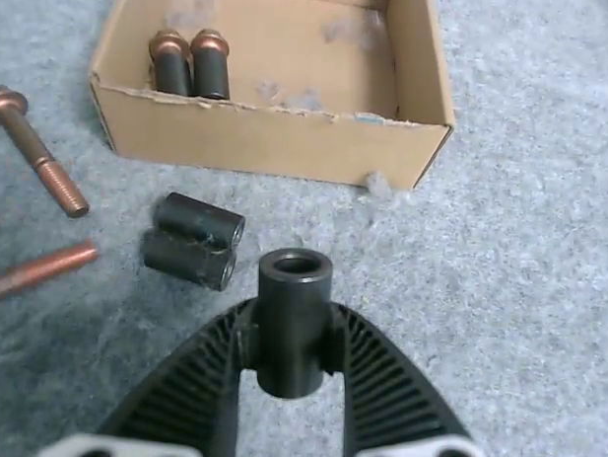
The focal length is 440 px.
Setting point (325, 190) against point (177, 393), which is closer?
point (177, 393)

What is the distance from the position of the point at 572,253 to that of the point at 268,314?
192 mm

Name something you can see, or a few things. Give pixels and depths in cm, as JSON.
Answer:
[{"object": "sleeve", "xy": [295, 286], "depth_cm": 10.6}]

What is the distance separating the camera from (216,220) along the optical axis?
188mm

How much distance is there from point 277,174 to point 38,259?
0.353 feet

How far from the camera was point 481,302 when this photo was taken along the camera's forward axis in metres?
0.206

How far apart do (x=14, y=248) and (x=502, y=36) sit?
33.5 cm

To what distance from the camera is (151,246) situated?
179 mm

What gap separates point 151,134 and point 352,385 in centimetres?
14.9

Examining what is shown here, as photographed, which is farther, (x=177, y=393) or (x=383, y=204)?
(x=383, y=204)

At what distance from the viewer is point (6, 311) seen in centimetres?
17.0

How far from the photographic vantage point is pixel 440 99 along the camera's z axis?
0.199m

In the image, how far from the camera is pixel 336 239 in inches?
8.27

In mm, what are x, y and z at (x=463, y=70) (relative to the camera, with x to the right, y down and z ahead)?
(106, -105, 295)

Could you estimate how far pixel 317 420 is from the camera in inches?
6.62

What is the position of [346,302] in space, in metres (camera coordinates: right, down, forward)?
(0.019, 0.032, 0.194)

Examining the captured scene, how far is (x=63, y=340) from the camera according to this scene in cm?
16.8

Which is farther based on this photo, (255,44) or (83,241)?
(255,44)
